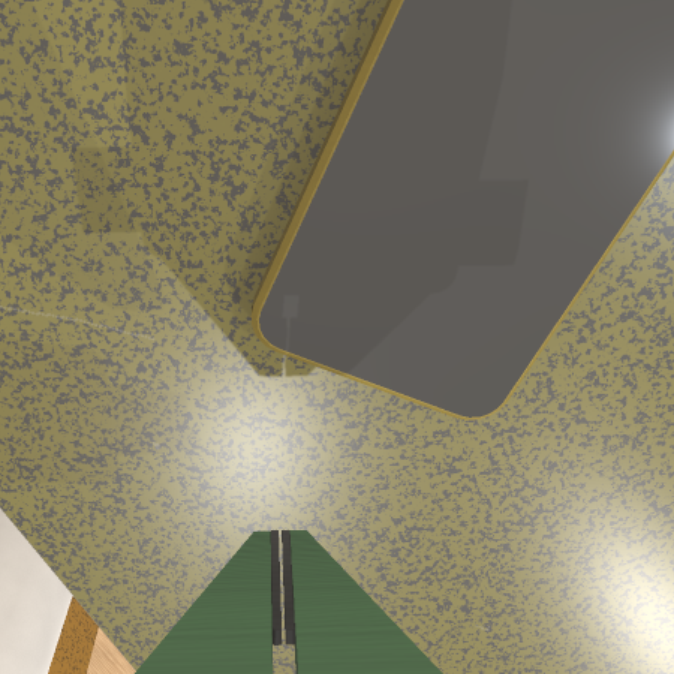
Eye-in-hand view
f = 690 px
**Question:** How far is the phone at (493,162) from the end effector fingertips, in meters? Round it. Answer in a sentence.
**Answer:** The fingertips are 0.10 m from the phone at (493,162).

**Question:** Where does the point at (649,44) sit laterally compared with the fingertips, in meters? Round it. Answer in a sentence.
**Answer:** My estimate is 0.08 m right.

**Question:** how much to move the arm left or right and up or down so it lines up with the point at (104,342)
Report lengths in meters. Round it. Tell me briefly.
**Answer:** About 0.05 m left and 0.04 m up.

**Question:** If the end effector travels 0.016 m straight along where it's pointed, does it stop short of the point at (104,342)?
**Answer:** yes

